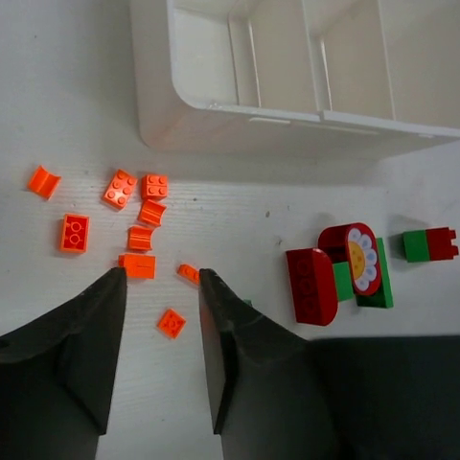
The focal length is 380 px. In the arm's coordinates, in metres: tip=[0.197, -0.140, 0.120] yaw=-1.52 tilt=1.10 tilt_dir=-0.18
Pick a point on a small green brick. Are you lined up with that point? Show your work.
Small green brick: pixel (415, 240)
Spot straight below the gripper: (103, 285)
Error right in the picture ~ 0.304 m
Error up in the picture ~ 0.045 m
Picture right, in the arm's axes = (cos(yaw), sin(yaw)) = (cos(-1.52), sin(-1.52)) = (0.051, -0.999)
Picture up, in the arm's axes = (-sin(yaw), cos(yaw)) = (0.999, 0.051)
Move = error right * picture right + error up * picture up = 0.304 * (0.051, -0.999) + 0.045 * (0.999, 0.051) = (0.060, -0.301) m
Goal = tip + move = (0.197, -0.140) + (0.060, -0.301) = (0.257, -0.441) m
Distance to move = sqrt(0.060**2 + (-0.301)**2) = 0.307 m
Lined up (within 0.02 m)? 0.307 >= 0.02, so no
